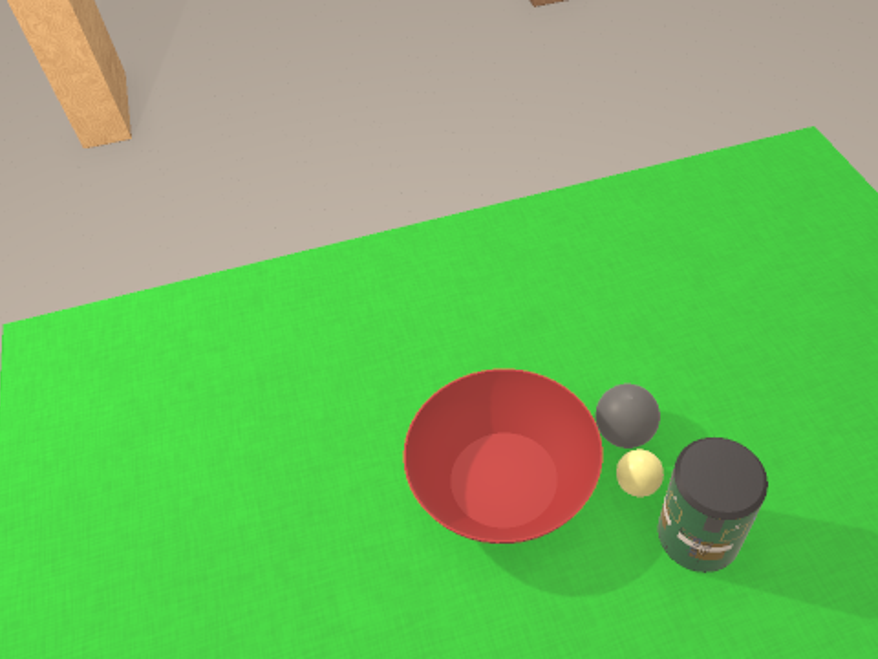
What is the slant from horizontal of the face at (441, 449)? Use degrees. 50°
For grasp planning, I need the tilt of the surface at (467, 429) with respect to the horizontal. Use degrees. 48°
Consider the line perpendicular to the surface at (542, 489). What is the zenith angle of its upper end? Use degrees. 0°
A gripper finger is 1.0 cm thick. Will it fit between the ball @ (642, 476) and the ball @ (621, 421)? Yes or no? No
